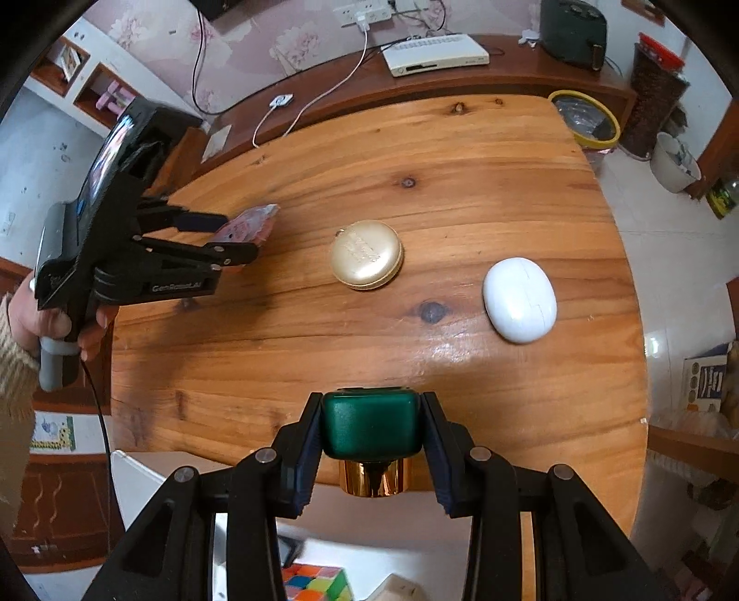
[request] The gripper's maximum opening is 3 cm. Is the round gold compact too wide to go between the fingers? (yes/no)
[reply] Yes
[request] On the image's horizontal axis, does the white oval case @ (518, 300) fall left or right of the gold-collared bottle?
[reply] right
[request] If the round gold compact @ (366, 254) marks the destination, how far should the gold-collared bottle @ (371, 428) travel left/right, up/down and forward/back as the camera sees it? Answer in cm. Count right and down and forward as positive.
[reply] -0.4, -8.4, 9.7
[request] Is the gold-collared bottle farther from the camera or closer to it than the white oval case @ (518, 300)?
[reply] closer
[request] To get the gold-collared bottle onto the white oval case @ (518, 300), is the required image direction down or up?
[reply] up
